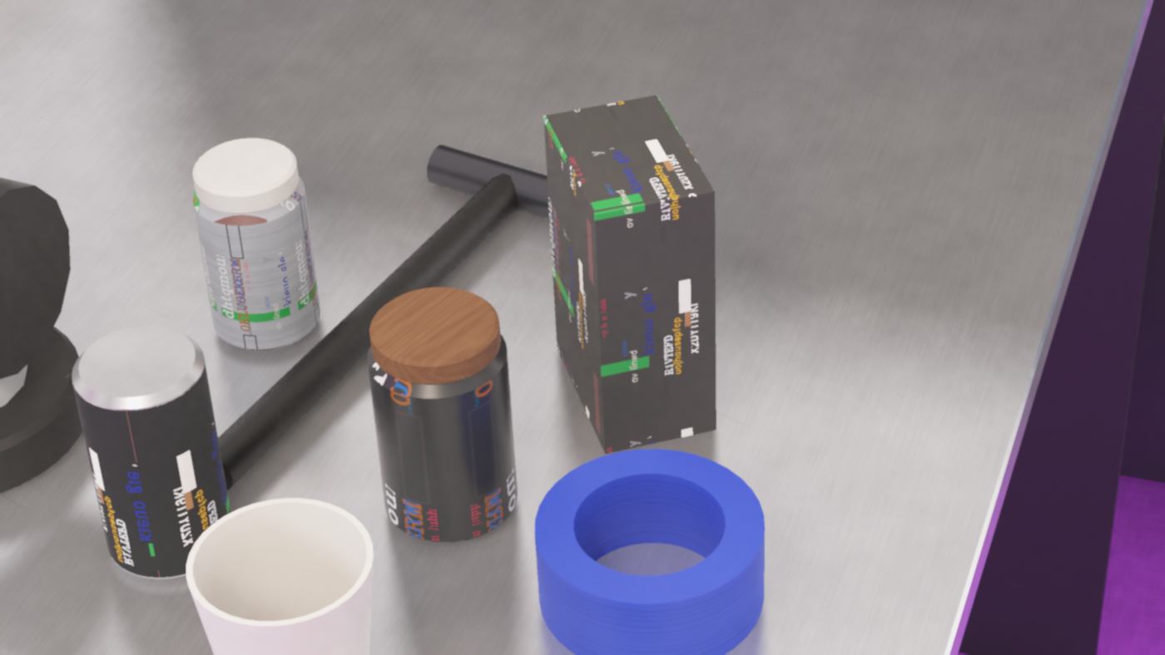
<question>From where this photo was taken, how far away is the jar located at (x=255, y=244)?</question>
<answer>Somewhere near 1.35 metres.</answer>
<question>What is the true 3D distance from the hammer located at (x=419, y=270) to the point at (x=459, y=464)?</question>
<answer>That's roughly 0.22 metres.</answer>
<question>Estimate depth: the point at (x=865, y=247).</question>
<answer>Close to 1.46 metres.</answer>
